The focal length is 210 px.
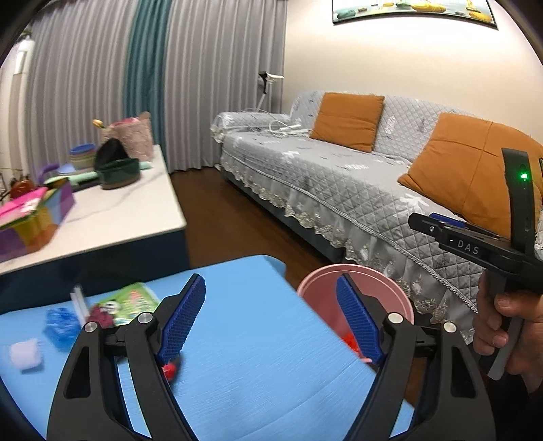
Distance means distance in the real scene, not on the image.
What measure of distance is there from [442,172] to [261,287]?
0.58 m

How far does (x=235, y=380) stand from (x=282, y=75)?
2621 mm

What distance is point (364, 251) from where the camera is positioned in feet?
2.05

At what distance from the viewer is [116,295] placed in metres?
0.26

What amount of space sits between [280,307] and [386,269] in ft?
1.38

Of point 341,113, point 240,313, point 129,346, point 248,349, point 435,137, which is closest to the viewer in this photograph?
point 129,346

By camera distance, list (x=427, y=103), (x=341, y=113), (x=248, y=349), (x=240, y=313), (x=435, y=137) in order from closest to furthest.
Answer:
(x=248, y=349)
(x=240, y=313)
(x=435, y=137)
(x=427, y=103)
(x=341, y=113)

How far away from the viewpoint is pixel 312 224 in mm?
830

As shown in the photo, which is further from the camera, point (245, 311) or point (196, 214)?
point (196, 214)

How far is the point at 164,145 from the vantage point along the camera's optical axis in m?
1.75

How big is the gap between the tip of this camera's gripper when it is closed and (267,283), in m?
0.24

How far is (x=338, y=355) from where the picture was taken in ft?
0.77

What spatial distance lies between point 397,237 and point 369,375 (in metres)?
0.42

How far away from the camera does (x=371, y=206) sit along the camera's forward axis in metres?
0.58

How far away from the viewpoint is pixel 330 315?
1.682ft

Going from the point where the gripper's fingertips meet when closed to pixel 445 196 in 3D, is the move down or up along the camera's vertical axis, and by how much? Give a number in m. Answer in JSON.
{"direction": "up", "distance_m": 0.104}

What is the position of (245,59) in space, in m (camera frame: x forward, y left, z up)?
(1.749, 0.284, 1.744)

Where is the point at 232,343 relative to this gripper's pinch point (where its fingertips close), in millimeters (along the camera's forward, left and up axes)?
(117, 53, -133)

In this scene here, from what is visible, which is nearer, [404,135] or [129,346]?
[129,346]

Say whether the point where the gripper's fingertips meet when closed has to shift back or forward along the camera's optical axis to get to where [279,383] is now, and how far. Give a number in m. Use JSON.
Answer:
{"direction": "forward", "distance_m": 0.069}

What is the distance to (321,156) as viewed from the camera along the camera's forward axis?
0.86 meters

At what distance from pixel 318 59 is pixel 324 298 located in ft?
6.57

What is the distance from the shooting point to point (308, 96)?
1.60 metres

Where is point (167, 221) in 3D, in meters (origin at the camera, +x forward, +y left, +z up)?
(0.327, 0.178, 0.000)

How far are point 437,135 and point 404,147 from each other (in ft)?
1.79

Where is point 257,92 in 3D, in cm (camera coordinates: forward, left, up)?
(198.6, 15.5, 141.4)
